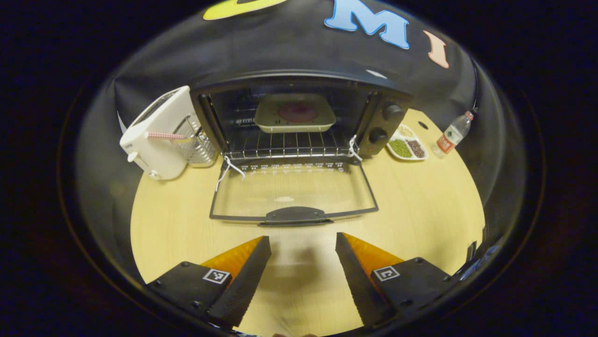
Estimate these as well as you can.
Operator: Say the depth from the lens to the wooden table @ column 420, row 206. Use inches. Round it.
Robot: I'd say 10 in.
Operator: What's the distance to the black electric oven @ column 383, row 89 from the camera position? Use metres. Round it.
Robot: Somewhere near 0.16 m.
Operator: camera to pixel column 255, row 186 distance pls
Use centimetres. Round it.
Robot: Depth: 27 cm.
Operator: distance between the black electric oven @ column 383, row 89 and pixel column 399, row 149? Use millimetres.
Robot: That's roughly 231 mm.
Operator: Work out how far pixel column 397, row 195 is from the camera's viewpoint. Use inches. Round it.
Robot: Depth: 10 in.
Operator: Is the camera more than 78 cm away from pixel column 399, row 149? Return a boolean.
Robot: false
